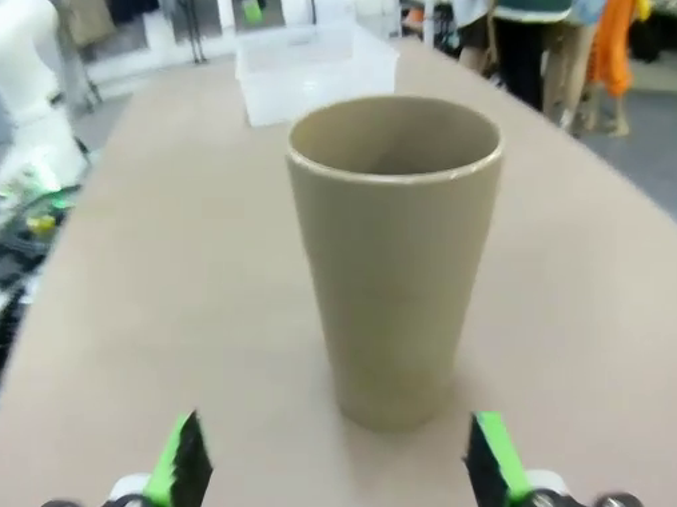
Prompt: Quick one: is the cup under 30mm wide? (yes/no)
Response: No

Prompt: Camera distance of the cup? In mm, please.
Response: Around 156mm

